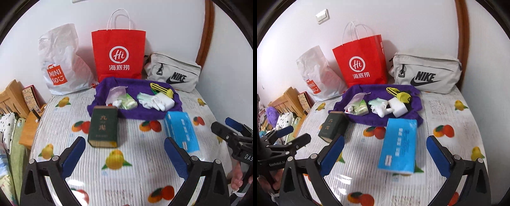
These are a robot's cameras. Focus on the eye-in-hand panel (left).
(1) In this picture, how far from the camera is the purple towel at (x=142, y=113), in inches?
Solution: Approx. 13.0 in
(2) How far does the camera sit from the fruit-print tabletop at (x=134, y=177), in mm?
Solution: Approx. 221 mm
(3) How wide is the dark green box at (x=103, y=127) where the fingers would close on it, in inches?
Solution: Approx. 3.0 in
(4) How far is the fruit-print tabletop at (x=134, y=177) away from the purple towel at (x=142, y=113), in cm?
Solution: Approx. 20.9 cm
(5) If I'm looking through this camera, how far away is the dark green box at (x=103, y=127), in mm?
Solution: Approx. 256 mm
